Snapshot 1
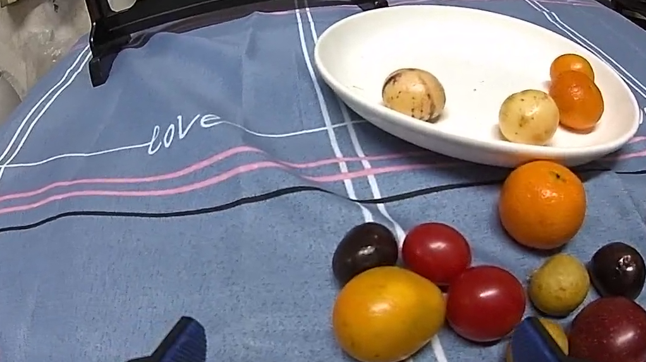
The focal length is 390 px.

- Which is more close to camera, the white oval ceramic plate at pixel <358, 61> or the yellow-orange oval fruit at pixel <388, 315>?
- The yellow-orange oval fruit.
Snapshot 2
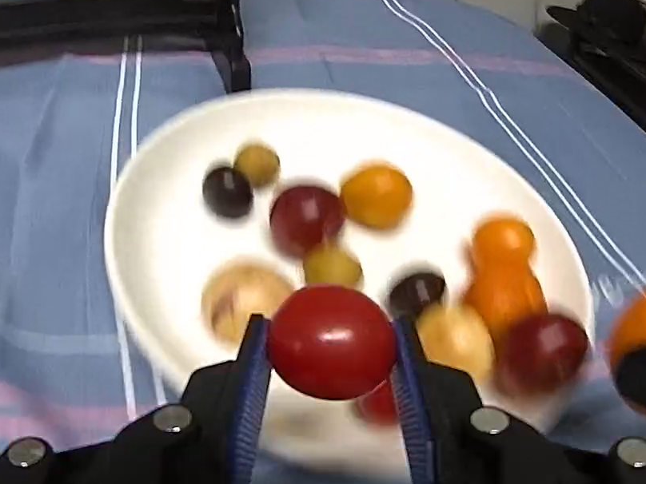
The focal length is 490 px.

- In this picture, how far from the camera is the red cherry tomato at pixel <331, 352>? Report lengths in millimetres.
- 104 mm.
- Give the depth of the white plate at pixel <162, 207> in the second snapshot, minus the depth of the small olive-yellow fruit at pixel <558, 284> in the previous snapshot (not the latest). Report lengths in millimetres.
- 99 mm.
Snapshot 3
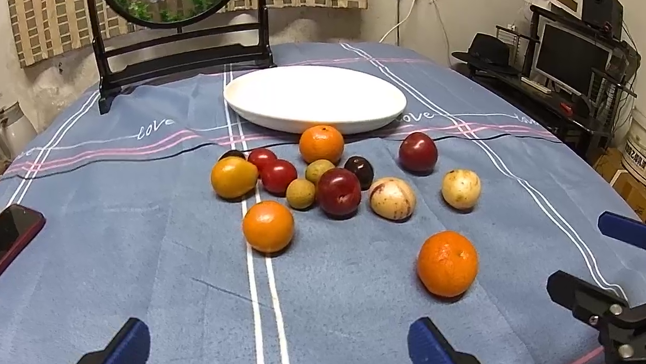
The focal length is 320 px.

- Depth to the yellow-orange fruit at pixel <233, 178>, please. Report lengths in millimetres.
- 269 mm.
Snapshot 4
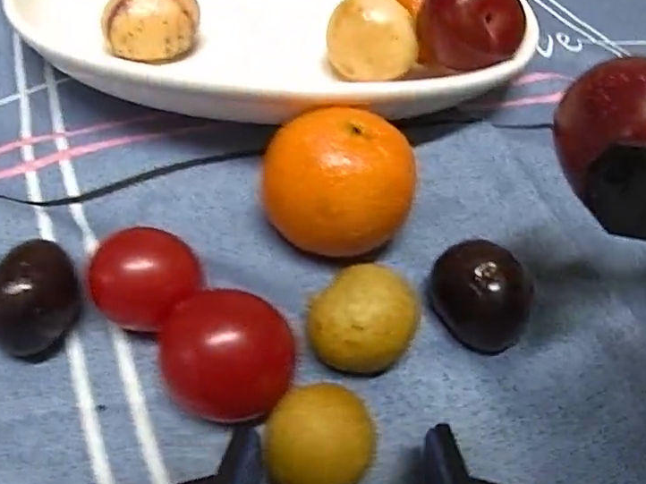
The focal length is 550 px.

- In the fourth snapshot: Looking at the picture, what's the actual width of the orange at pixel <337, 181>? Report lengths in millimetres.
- 43 mm.
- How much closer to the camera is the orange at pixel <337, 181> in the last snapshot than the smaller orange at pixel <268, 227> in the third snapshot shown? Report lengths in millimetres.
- 77 mm.
